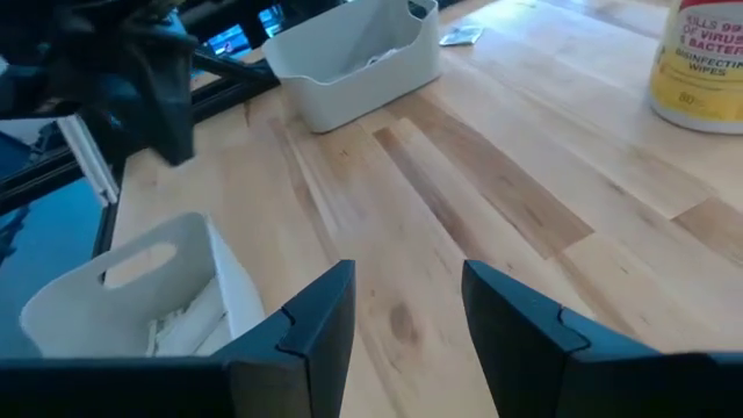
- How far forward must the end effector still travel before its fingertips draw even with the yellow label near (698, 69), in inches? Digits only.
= 7.7
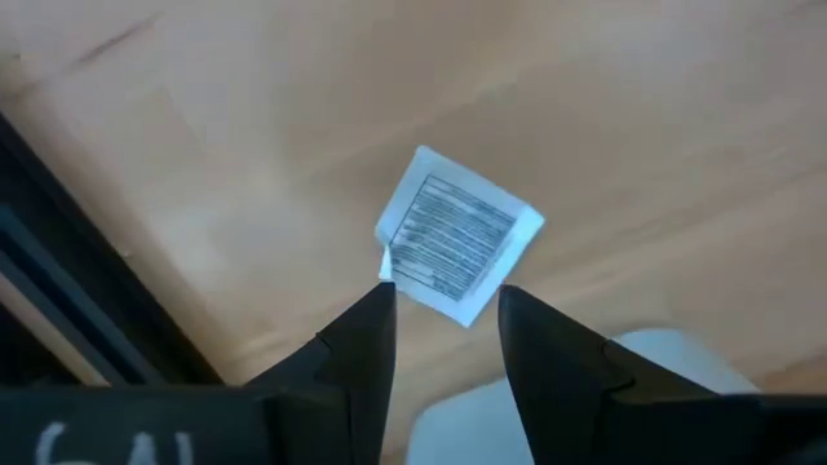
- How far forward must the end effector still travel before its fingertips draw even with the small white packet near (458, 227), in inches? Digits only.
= 1.6
